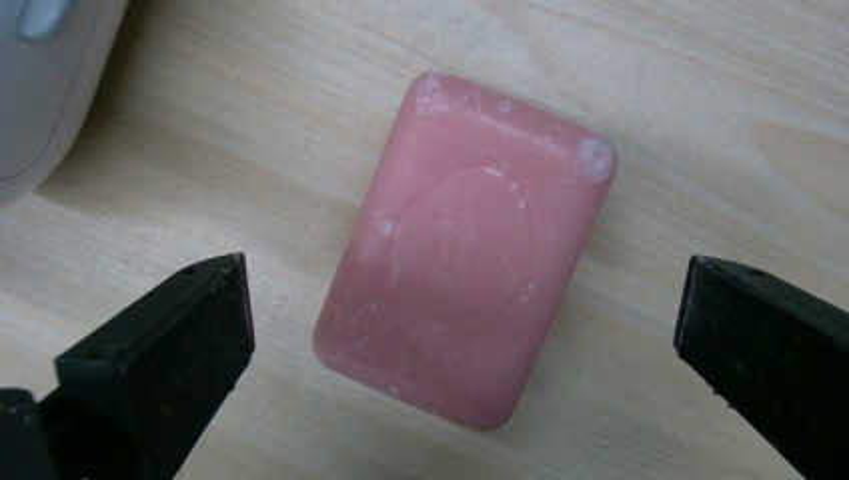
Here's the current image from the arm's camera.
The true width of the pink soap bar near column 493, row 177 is 4.9 cm.
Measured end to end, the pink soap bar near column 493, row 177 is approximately 7.4 cm.
